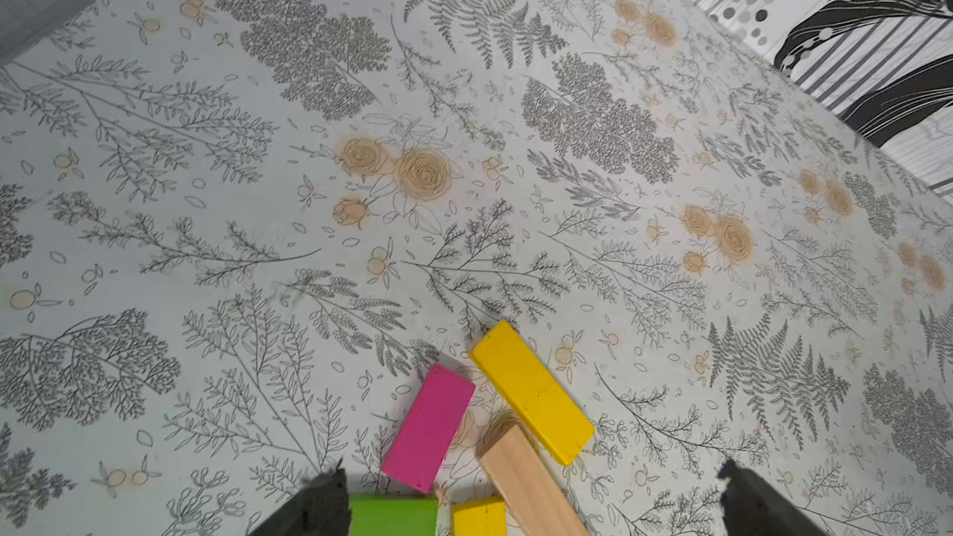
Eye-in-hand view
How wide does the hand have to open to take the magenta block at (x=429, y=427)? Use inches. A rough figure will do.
1 in
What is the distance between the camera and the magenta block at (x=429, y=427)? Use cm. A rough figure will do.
23 cm
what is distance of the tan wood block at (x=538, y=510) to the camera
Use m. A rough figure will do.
0.24 m
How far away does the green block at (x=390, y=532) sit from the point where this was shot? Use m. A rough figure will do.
0.21 m
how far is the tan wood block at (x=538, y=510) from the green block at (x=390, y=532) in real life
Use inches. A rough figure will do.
3 in
